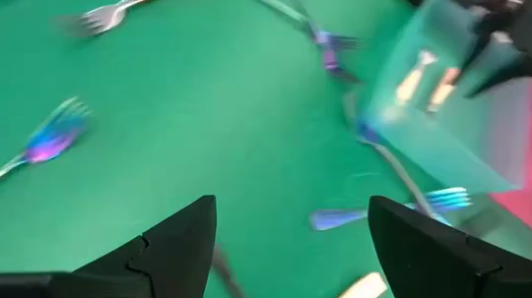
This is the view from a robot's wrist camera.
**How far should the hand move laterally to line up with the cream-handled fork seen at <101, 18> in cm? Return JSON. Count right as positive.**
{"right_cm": -16.6}

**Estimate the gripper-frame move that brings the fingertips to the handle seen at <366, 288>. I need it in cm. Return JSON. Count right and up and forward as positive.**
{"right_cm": 8.3, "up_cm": -15.9, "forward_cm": 13.5}

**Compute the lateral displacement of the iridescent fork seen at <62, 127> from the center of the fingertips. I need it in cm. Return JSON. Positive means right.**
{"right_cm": -17.3}

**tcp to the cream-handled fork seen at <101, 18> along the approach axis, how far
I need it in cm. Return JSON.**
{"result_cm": 23.0}

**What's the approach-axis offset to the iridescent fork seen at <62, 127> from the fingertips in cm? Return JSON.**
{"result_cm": 14.9}

